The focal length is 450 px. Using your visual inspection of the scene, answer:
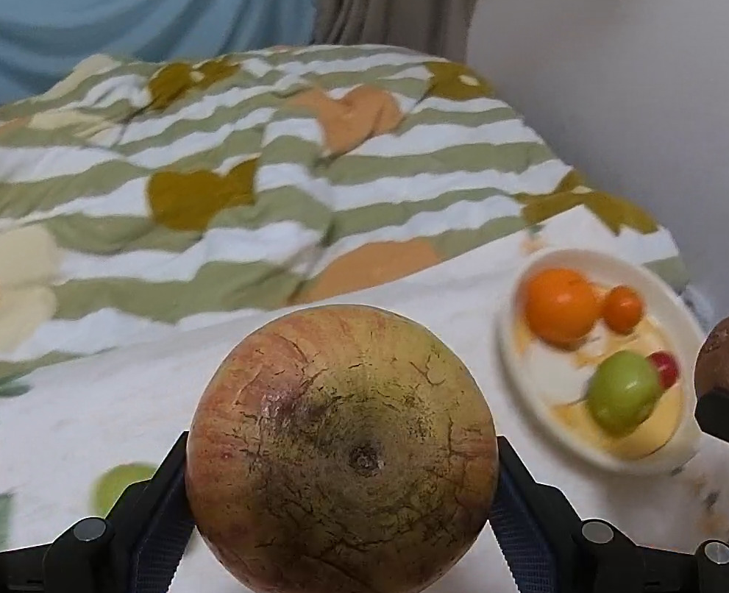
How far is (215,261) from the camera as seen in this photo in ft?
1.720

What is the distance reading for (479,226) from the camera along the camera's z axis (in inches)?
24.22

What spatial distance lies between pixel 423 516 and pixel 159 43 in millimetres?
1474

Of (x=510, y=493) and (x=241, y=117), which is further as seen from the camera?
(x=241, y=117)

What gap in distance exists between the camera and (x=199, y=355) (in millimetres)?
295

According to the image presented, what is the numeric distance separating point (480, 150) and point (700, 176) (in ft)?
1.471

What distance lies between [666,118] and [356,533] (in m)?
0.965

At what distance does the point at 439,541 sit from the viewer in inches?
3.02

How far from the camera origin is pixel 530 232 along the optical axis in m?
0.415

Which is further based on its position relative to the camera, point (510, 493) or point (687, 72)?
point (687, 72)

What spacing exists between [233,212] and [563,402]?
0.464 m

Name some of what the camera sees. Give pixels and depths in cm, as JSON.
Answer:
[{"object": "big reddish-green apple", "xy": [340, 461], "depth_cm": 7.6}]

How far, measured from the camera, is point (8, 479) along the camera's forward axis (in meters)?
0.215

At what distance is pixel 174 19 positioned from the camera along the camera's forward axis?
1.094m

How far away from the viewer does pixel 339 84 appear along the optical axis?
0.941m

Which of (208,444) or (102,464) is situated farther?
(102,464)

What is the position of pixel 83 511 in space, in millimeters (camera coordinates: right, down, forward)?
(-171, 129, 214)

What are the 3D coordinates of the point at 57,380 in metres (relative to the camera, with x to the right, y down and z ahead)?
(-0.223, 0.058, 0.270)
